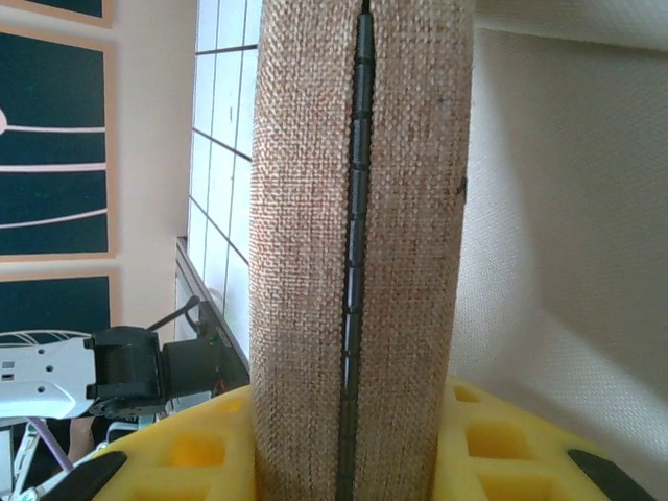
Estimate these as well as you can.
Question: camera to pixel (490, 336) longer than camera to pixel (375, 328)? (Y/N)
Answer: Y.

Question: From the camera, how far is pixel (610, 109)?
Answer: 11.1 cm.

Question: Which is the more distant of pixel (216, 376) and pixel (377, 341)?
Answer: Pixel (216, 376).

